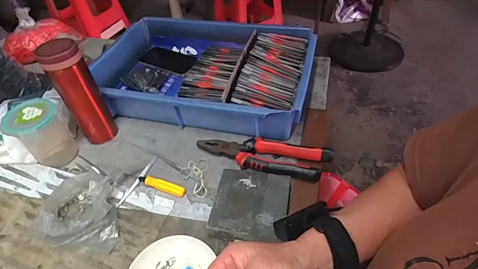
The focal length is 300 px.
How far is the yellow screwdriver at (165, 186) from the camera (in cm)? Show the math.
Opposite edges: (138, 176), (185, 193)
Physical size across the view ≈ 8.0 cm
Size in pixels = √((185 - 138)² + (193 - 176)²) = 50 px
Distance from the camera = focal length · physical size / size in pixels = 300 · 8.0 / 50 = 48.0 cm
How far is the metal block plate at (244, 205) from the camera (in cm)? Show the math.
Opposite edges: (212, 205), (288, 205)
Physical size across the view ≈ 11.1 cm
Size in pixels = 288 - 212 = 76 px
Distance from the camera = focal length · physical size / size in pixels = 300 · 11.1 / 76 = 43.8 cm
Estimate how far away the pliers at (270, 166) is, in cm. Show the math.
Opposite edges: (198, 140), (330, 161)
Physical size across the view ≈ 22.0 cm
Size in pixels = √((330 - 198)² + (161 - 140)²) = 134 px
Distance from the camera = focal length · physical size / size in pixels = 300 · 22.0 / 134 = 49.3 cm
